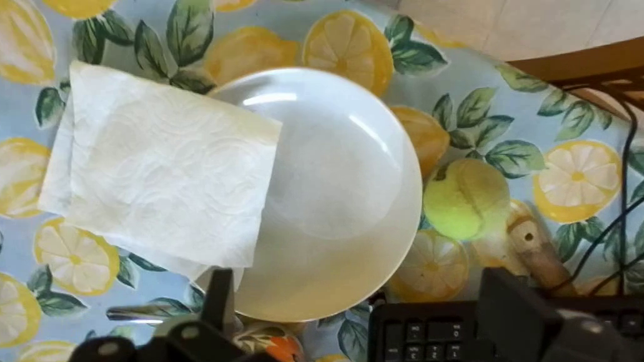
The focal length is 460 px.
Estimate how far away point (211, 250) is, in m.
0.370
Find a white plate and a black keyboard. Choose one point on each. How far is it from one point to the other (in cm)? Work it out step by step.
White plate: pixel (341, 214), depth: about 40.3 cm
Black keyboard: pixel (430, 345), depth: about 41.1 cm
Offset in the image plane: about 14.3 cm
Depth offset = 41.1 - 40.3 = 0.8 cm
Total distance = sqrt(offset in the image plane^2 + depth offset^2) = sqrt(14.3^2 + 0.8^2) = 14.3 cm
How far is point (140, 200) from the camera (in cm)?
37.0
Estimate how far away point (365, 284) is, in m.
0.408
